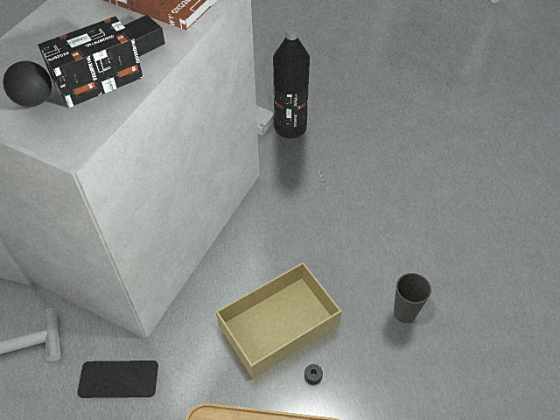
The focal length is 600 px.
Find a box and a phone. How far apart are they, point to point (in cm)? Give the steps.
Box: at (92, 60), depth ~ 86.6 cm
Phone: at (118, 379), depth ~ 119.0 cm
Difference in the image plane ~ 55.5 cm
Depth difference = 119.0 - 86.6 = 32.4 cm
Total distance = sqrt(difference in the image plane**2 + depth difference**2) = sqrt(55.5**2 + 32.4**2) = 64.3 cm
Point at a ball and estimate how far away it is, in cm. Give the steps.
Position in the image: (27, 83)
Opposite edges: (27, 61), (27, 106)
Size in the image = 106 - 61 = 45 px
Actual size ~ 6.3 cm
Distance from the camera = focal length * actual size / size in the image = 600 * 6.3 / 45 = 84.0 cm
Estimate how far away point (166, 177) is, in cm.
106.7
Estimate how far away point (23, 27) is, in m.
1.017
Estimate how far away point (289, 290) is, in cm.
131.3
